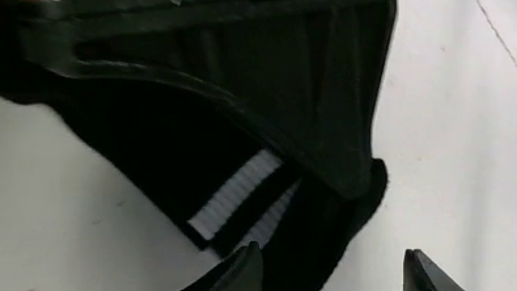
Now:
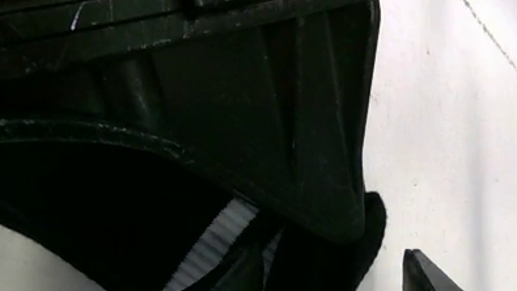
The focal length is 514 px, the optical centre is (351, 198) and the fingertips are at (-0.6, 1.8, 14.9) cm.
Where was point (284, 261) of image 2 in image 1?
[297, 205]
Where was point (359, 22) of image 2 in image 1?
[380, 17]
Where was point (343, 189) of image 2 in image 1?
[354, 151]
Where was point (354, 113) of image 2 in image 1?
[368, 90]
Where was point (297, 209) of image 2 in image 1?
[316, 162]
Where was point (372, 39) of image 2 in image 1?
[388, 32]
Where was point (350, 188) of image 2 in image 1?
[360, 151]
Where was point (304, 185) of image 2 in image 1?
[323, 143]
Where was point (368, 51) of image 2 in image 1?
[385, 41]
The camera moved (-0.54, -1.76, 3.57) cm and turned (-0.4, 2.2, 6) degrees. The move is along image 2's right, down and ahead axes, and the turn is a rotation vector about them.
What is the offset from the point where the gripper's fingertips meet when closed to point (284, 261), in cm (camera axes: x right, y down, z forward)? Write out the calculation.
Same point in image 1: (297, 205)
Lens distortion: small
Without the rotation = (297, 205) rotated by (0.4, -2.2, -6) degrees = (278, 208)
Parallax in y = 208 - 261 = -53 px
Pixels from centre = 208 - 198 = 10 px
Depth = (focal length * move down - pixels from centre * move ahead) / parallax = (514 * (-1.76) - 10 * 3.57) / (-53) = (-904.64 - 35.7) / (-53) = -940.34 / (-53) = 17.7 cm
Right of the camera = (x - centre x) * depth / focal length = (284 - 351) * 17.7 / 514 = -2.3 cm
Down from the camera = (y - centre y) * depth / focal length = (261 - 198) * 17.7 / 514 = 2.2 cm
Offset = (right, down, depth) - fingertips = (-2.3, 2.2, 17.7) - (-0.6, 1.8, 14.9) = (-1.7, 0.4, 2.8) cm
Between the fingers? no
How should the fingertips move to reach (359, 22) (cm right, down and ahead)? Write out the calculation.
Same point in image 1: (380, 17)
Lens distortion: too large to triangulate
Estimated depth ~ 13.0 cm
Right of the camera = (x - centre x) * depth / focal length = (359 - 351) * 13.0 / 514 = 0.2 cm
Down from the camera = (y - centre y) * depth / focal length = (22 - 198) * 13.0 / 514 = -4.5 cm
Offset = (right, down, depth) - fingertips = (0.2, -4.5, 13.0) - (-0.6, 1.8, 14.9) = (0.8, -6.3, -1.9) cm
Between the fingers? no
